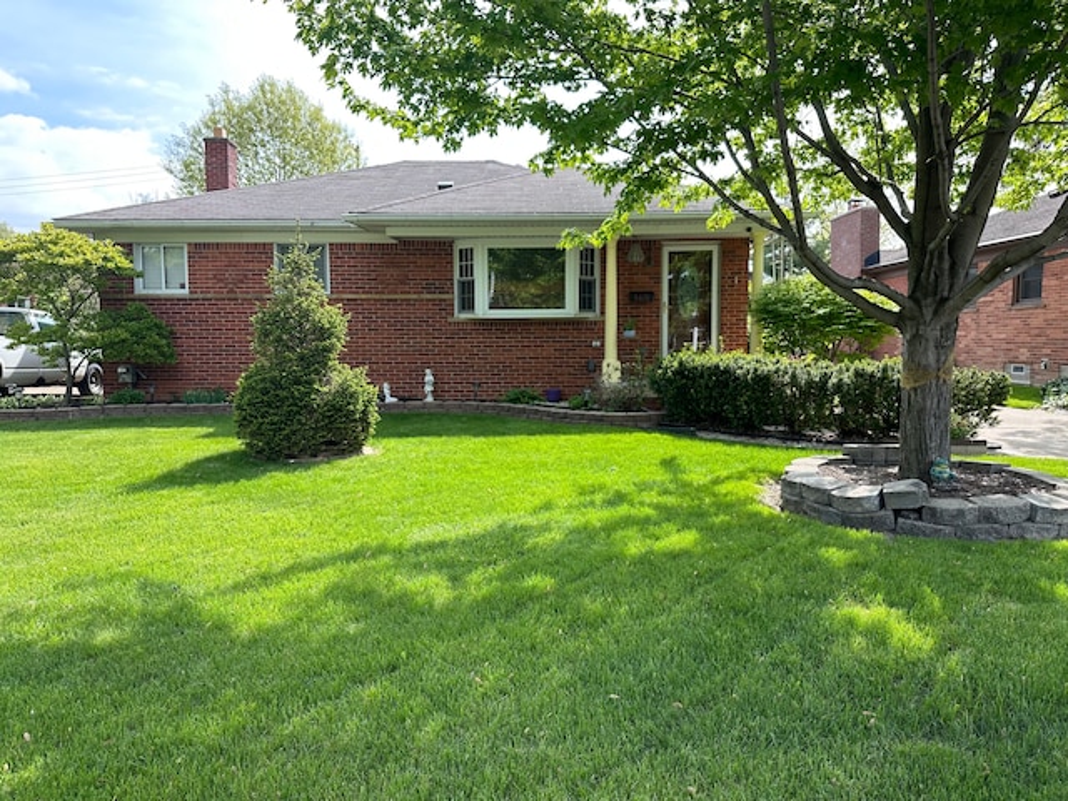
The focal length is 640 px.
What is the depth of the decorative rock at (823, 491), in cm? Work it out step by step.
Endpoints: (804, 477), (845, 486)
True size ≈ 30.4 cm
Apparent size = √((845 − 804)² + (486 − 477)²) = 42 px
Distance from the camera = focal length × true size / apparent size = 640 × 30.4 / 42 = 463.2 cm
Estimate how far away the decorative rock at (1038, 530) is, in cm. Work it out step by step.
Endpoints: (1008, 531), (1067, 531)
True size ≈ 38.1 cm
Apparent size = 1067 − 1008 = 59 px
Distance from the camera = focal length × true size / apparent size = 640 × 38.1 / 59 = 413.3 cm
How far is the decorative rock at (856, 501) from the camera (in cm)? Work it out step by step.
Endpoints: (830, 499), (881, 499)
True size ≈ 34.1 cm
Apparent size = 881 − 830 = 51 px
Distance from the camera = focal length × true size / apparent size = 640 × 34.1 / 51 = 427.9 cm
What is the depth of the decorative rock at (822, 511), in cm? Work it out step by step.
Endpoints: (802, 508), (841, 518)
True size ≈ 28.3 cm
Apparent size = √((841 − 802)² + (518 − 508)²) = 40 px
Distance from the camera = focal length × true size / apparent size = 640 × 28.3 / 40 = 452.8 cm
